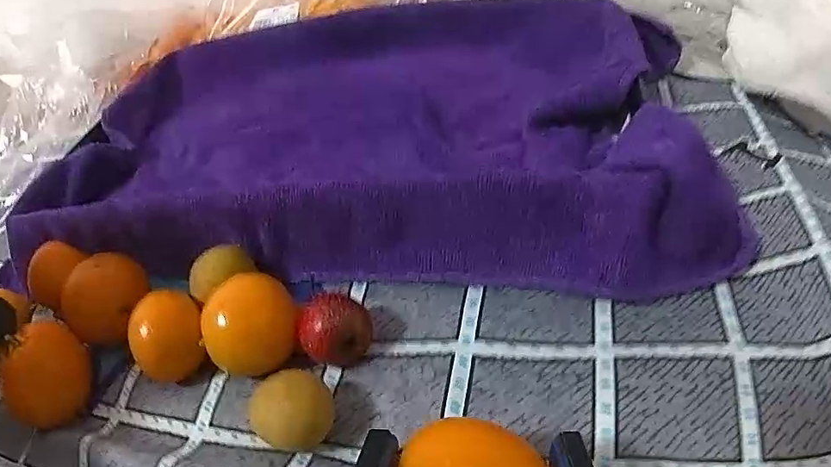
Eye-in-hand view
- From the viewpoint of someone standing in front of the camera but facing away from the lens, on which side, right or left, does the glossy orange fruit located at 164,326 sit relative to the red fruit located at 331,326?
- Left
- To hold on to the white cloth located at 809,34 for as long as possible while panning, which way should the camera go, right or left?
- Right
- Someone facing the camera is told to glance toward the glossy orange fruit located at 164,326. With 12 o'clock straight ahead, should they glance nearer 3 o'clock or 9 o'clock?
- 3 o'clock
